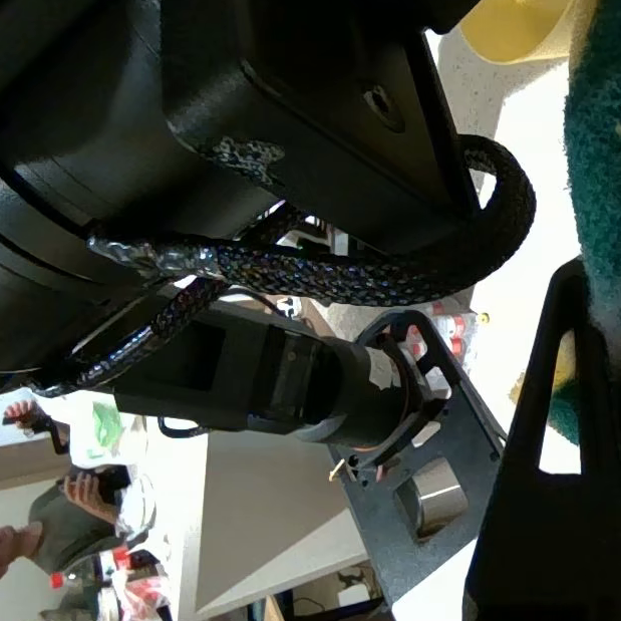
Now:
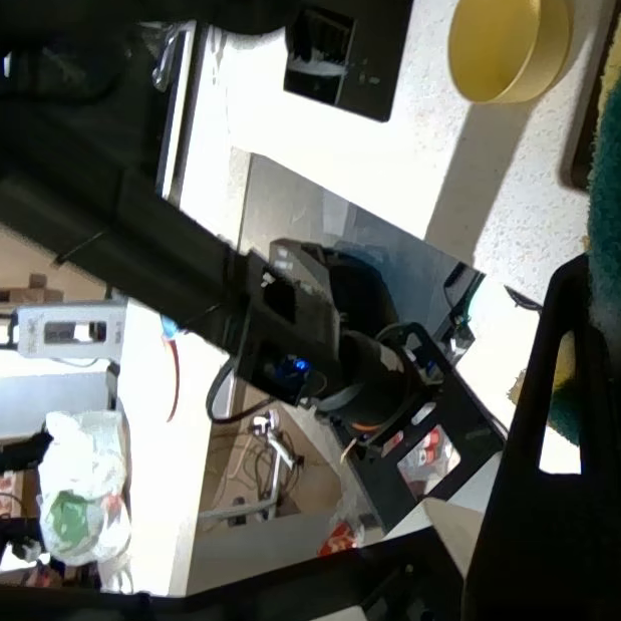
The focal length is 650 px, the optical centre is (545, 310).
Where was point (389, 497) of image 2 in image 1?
[384, 534]
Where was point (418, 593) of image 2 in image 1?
out of view
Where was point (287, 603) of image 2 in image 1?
out of view
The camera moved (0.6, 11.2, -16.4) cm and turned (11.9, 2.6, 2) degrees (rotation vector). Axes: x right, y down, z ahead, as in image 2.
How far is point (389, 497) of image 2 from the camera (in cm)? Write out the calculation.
Match in image 1: (384, 534)
Lens distortion: small
Corrected for the turn = (384, 534) rotated by (-11.9, -2.6, -2) degrees = (345, 711)
Disparity in y = 711 - 497 = 214 px
Pixels from centre = 711 - 310 = 401 px
Depth = (focal length * move down - pixels from centre * move ahead) / disparity = (650 * 11.2 - 401 * (-16.4)) / 214 = (7280 - (-6576.4)) / 214 = 13856.4 / 214 = 64.7 cm
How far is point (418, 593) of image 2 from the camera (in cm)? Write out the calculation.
Match in image 1: out of view, so can't triangulate
Depth ≈ 32.0 cm
